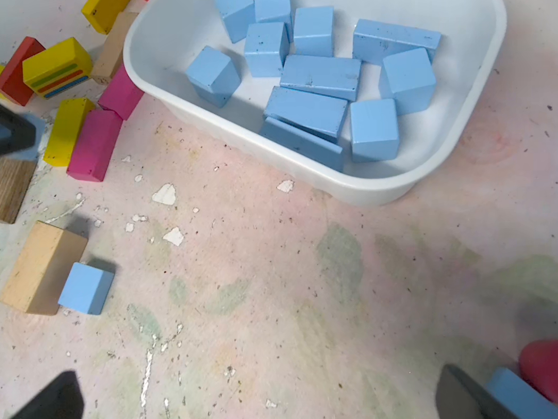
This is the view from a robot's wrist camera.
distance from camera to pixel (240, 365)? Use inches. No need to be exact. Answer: 10
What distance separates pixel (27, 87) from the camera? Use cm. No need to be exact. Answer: 35
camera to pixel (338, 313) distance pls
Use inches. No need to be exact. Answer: 10
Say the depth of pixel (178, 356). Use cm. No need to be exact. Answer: 25
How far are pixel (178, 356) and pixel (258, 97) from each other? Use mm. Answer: 201
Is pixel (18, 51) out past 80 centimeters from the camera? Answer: No
